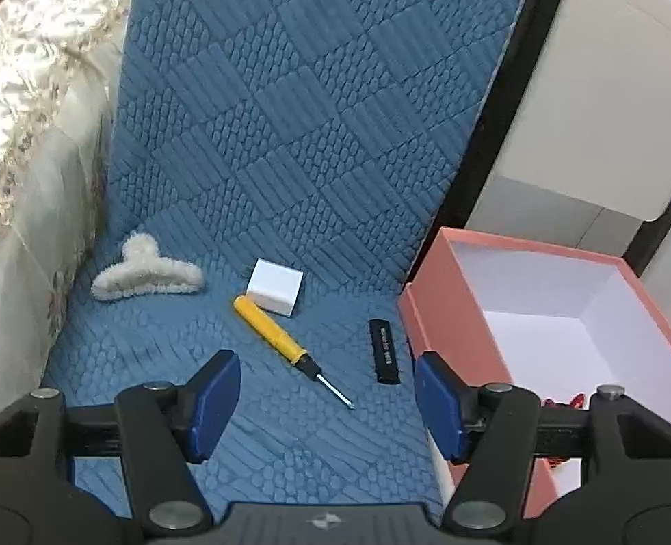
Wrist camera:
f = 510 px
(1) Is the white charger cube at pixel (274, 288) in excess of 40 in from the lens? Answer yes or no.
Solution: no
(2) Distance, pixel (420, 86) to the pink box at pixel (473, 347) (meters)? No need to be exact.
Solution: It's about 0.25 m.
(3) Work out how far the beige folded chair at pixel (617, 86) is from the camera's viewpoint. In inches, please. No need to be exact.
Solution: It's about 19 in away.
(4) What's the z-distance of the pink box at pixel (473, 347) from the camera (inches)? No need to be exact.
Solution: Somewhere near 18 in.
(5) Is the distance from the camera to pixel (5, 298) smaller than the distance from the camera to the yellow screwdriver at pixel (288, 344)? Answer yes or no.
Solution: yes
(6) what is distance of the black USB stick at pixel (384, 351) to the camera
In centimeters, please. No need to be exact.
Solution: Depth: 54 cm.
